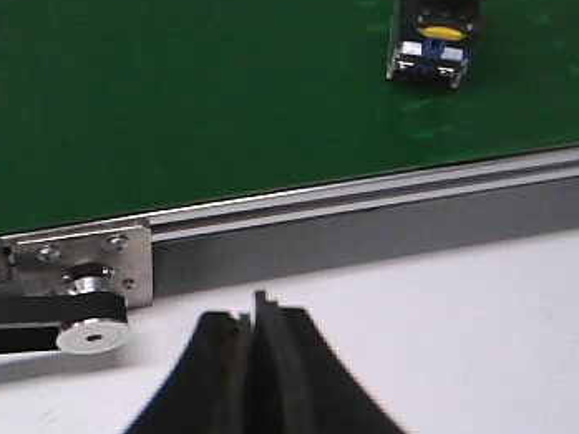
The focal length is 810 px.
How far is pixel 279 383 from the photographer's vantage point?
0.097m

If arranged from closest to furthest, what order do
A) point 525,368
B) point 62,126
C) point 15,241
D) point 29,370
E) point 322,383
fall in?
point 322,383, point 15,241, point 62,126, point 29,370, point 525,368

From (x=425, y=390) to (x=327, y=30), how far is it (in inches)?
6.10

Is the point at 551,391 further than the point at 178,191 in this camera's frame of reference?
Yes

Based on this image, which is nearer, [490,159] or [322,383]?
[322,383]

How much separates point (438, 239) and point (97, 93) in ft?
0.545

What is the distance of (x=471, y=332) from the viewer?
0.356 meters

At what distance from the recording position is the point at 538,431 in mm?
337

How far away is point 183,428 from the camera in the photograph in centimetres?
8.5

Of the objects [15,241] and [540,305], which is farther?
[540,305]

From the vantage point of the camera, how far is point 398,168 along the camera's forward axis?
310mm

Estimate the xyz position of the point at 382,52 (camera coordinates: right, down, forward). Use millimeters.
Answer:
(39, -69, 339)

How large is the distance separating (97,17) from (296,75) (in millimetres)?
88

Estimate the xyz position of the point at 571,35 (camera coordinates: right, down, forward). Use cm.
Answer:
(12.1, -7.8, 35.4)

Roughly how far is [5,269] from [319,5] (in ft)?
0.561

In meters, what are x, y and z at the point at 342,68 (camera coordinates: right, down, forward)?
(0.022, -0.061, 0.333)

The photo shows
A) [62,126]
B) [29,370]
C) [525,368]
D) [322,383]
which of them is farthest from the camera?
[525,368]

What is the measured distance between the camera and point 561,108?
0.332 meters

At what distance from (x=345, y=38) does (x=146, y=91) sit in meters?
0.087

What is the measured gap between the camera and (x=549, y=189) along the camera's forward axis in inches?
15.46

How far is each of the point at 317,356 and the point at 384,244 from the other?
0.883ft

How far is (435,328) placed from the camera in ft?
1.167

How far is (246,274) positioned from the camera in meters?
0.359
